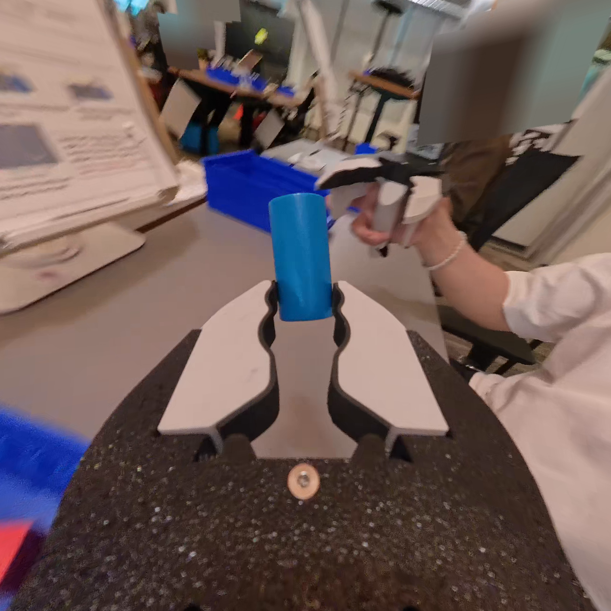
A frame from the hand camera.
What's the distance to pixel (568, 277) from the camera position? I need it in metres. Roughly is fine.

approximately 0.38 m

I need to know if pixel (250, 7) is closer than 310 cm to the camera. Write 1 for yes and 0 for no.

0

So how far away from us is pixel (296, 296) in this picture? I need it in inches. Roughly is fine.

approximately 5 in

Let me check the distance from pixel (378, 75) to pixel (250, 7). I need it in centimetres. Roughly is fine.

approximately 409 cm

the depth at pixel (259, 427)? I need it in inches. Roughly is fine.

approximately 3 in

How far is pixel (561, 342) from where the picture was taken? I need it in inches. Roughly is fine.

approximately 15 in

